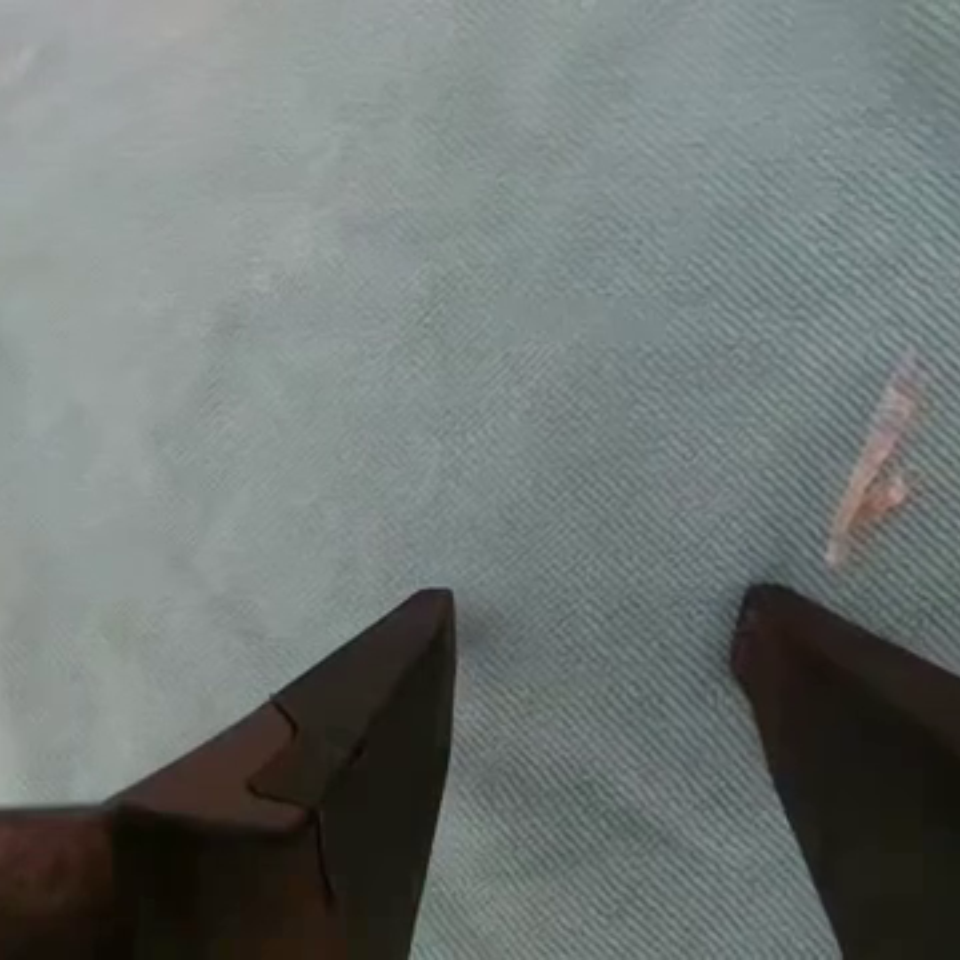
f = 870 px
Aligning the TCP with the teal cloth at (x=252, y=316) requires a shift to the left.
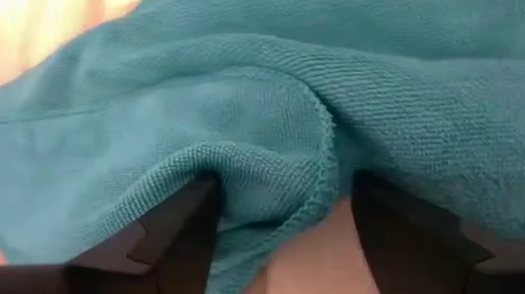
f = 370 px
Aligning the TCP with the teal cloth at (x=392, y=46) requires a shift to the right.
